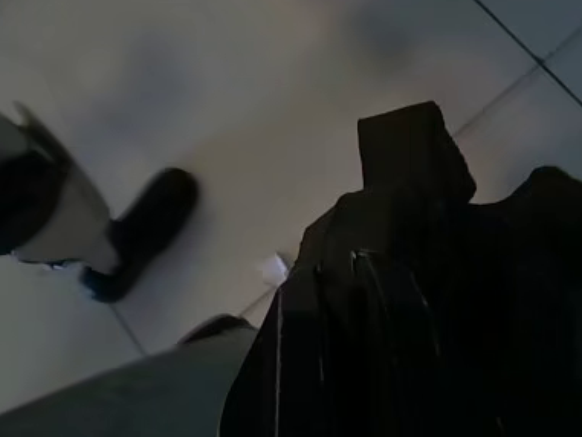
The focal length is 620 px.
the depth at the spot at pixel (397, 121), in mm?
158
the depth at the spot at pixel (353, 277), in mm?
94
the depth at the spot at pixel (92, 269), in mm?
730
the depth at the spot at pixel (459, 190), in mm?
137
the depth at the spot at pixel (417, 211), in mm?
119
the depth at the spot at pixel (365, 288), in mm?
88
